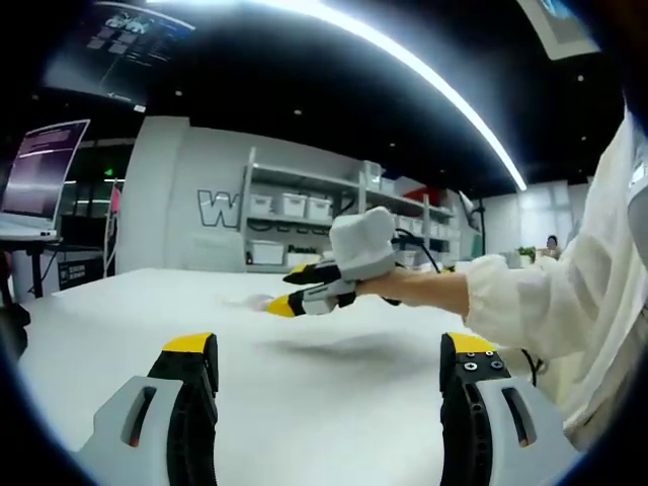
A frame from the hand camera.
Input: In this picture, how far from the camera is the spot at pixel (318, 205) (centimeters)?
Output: 273.7
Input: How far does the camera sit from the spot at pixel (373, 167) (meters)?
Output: 3.373
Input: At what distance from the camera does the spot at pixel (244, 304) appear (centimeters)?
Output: 47.2
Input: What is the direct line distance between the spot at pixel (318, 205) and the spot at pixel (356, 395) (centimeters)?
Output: 265.7
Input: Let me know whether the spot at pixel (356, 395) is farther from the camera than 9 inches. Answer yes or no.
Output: No.
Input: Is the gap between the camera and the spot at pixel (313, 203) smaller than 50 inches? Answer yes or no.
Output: No.
